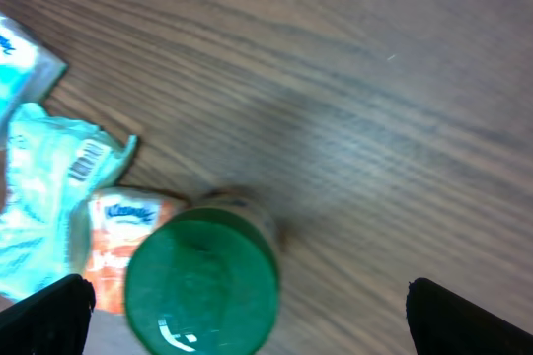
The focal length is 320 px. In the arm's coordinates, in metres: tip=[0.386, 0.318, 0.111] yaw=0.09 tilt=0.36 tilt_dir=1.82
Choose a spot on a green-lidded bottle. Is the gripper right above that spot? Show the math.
Green-lidded bottle: at (202, 280)
Going straight down, the gripper lands at: (260, 259)
Offset right in the picture ≈ -0.023 m
Offset up in the picture ≈ -0.010 m
Picture right, in the arm's axes = (cos(yaw), sin(yaw)) = (cos(0.09), sin(0.09)) = (0.996, 0.090)
Picture up, in the arm's axes = (-sin(yaw), cos(yaw)) = (-0.090, 0.996)
Move = offset right × picture right + offset up × picture up = -0.023 × (0.996, 0.090) + (-0.010) × (-0.090, 0.996) = (-0.022, -0.012) m
Target = tip + move = (0.386, 0.318) + (-0.022, -0.012) = (0.364, 0.306) m
Distance to move = √((-0.022)² + (-0.012)²) = 0.025 m
Lined up (within 0.02 m)? 0.025 ≥ 0.02, so no
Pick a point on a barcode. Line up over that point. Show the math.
Barcode: at (93, 151)
Going straight down, the gripper lands at: (260, 259)
Offset right in the picture ≈ -0.104 m
Offset up in the picture ≈ 0.042 m
Picture right, in the arm's axes = (cos(yaw), sin(yaw)) = (cos(0.09), sin(0.09)) = (0.996, 0.090)
Picture up, in the arm's axes = (-sin(yaw), cos(yaw)) = (-0.090, 0.996)
Move = offset right × picture right + offset up × picture up = -0.104 × (0.996, 0.090) + 0.042 × (-0.090, 0.996) = (-0.107, 0.032) m
Target = tip + move = (0.386, 0.318) + (-0.107, 0.032) = (0.279, 0.350) m
Distance to move = √((-0.107)² + 0.032²) = 0.112 m
Lined up to begin with (within 0.02 m)? 0.112 ≥ 0.02, so no
